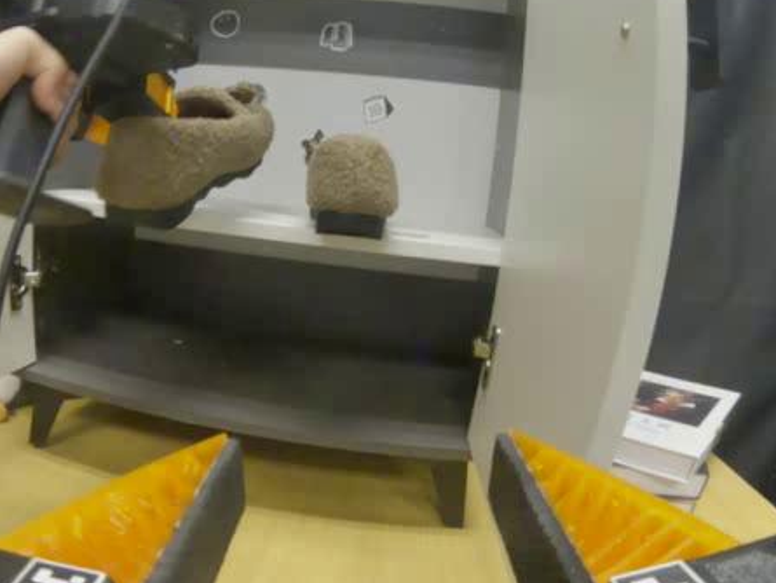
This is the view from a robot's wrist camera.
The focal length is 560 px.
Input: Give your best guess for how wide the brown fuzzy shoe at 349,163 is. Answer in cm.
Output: 6.7 centimetres, roughly.
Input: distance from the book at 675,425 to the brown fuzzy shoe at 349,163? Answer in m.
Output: Around 0.525 metres, point to point.
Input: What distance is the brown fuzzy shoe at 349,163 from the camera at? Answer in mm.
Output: 410 millimetres, roughly.
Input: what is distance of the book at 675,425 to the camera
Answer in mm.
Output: It's about 557 millimetres away.
